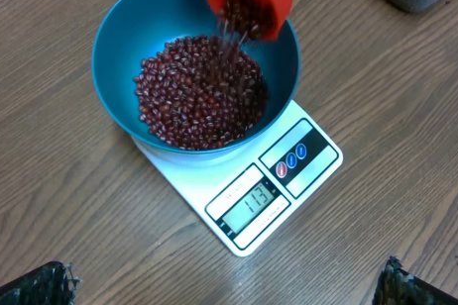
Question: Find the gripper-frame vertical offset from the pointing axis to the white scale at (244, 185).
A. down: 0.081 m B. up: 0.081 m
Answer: A

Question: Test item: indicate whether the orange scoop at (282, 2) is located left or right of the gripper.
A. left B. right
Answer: B

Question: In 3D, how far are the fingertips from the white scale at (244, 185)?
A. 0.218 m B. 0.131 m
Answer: A

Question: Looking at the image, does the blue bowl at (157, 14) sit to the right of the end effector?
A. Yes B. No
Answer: B

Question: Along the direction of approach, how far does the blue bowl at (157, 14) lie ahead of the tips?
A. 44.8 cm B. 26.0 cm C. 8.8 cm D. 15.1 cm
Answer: B

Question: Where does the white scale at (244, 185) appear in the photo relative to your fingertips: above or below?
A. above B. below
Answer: A

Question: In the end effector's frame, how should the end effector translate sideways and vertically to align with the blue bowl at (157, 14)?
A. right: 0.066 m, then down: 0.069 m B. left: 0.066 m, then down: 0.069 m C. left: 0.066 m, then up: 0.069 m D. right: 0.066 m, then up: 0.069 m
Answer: C

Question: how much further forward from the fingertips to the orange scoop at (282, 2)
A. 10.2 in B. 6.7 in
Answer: B

